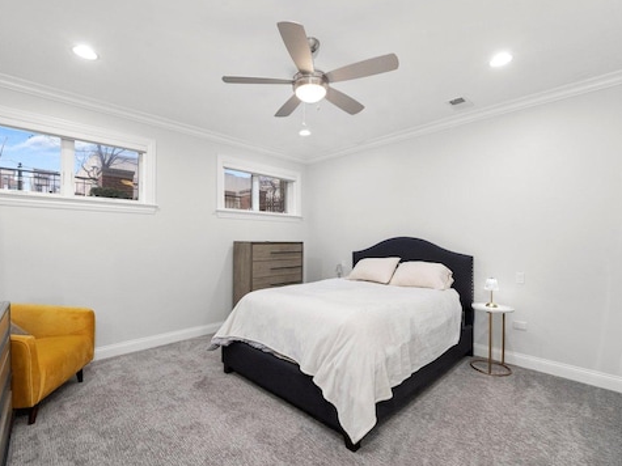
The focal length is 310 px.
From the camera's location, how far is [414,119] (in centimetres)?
375

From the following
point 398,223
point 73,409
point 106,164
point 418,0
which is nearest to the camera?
point 418,0

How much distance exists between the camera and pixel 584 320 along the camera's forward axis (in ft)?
8.97

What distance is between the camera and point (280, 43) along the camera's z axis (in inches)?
92.8

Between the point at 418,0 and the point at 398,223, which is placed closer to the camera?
the point at 418,0

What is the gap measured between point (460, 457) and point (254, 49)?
3.04 metres

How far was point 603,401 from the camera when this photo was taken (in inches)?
93.9

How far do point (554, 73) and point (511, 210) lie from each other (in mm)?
1225

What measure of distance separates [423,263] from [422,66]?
2003 mm

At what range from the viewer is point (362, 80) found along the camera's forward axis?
2859mm

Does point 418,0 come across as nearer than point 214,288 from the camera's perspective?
Yes

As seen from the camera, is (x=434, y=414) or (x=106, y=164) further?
(x=106, y=164)

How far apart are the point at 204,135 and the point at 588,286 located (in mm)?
4423

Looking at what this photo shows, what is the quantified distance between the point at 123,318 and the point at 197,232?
128 cm

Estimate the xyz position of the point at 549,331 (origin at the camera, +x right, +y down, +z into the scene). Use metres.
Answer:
(2.26, 0.95, 2.91)

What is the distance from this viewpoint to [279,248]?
14.7ft

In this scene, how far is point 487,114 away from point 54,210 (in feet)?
14.7

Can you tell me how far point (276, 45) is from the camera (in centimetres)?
236

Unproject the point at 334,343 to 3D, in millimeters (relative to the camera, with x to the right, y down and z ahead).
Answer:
(155, 725, 2012)

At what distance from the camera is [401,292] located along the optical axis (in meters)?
3.04

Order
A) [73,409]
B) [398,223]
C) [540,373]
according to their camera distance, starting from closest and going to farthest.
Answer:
[73,409], [540,373], [398,223]

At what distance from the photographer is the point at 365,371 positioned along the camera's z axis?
1.86 m

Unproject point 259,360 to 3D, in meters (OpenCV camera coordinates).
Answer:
(-0.42, 1.05, 2.53)
